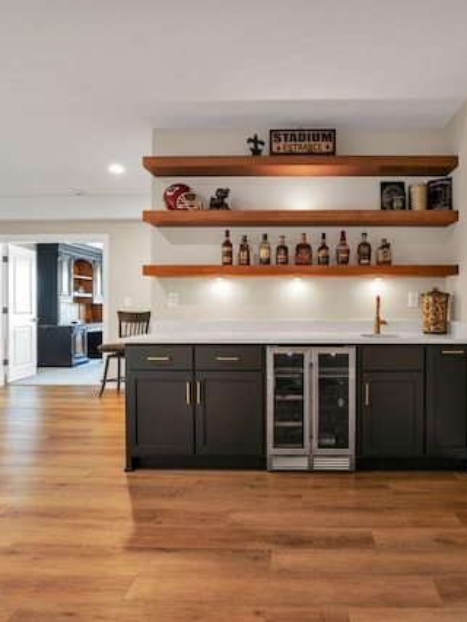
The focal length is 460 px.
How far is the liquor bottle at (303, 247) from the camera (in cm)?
356.8
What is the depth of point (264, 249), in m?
3.568
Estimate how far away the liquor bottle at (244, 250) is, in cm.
356.4
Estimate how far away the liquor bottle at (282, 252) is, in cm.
355.7
